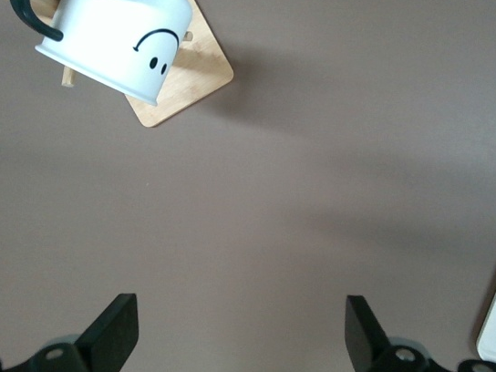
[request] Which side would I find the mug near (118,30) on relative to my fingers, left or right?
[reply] left
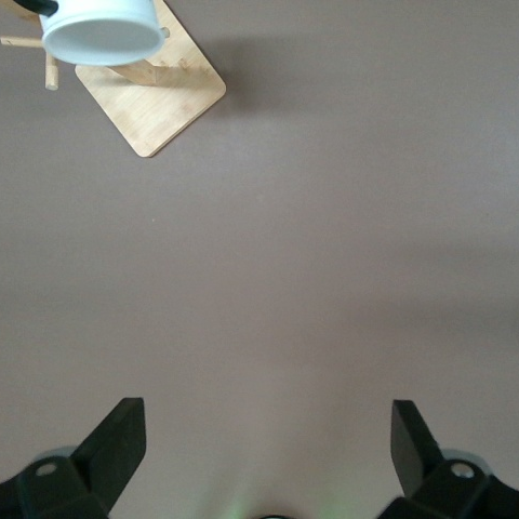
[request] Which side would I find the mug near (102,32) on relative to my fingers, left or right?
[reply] left
